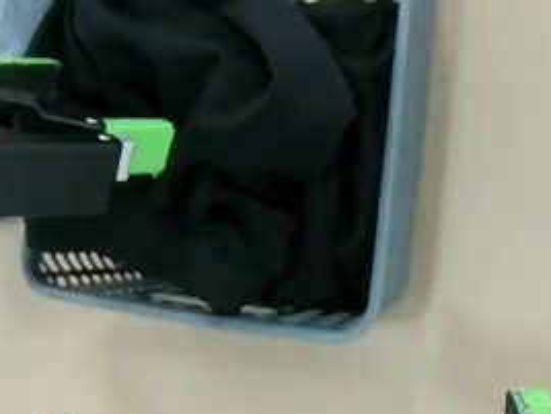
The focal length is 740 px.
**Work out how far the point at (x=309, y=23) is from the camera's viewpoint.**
0.359 m

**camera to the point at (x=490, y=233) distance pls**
0.469 m

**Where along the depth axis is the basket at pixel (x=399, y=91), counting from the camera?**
0.369 m

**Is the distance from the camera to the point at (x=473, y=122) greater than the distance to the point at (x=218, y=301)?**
yes

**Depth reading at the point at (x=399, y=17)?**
0.370 m

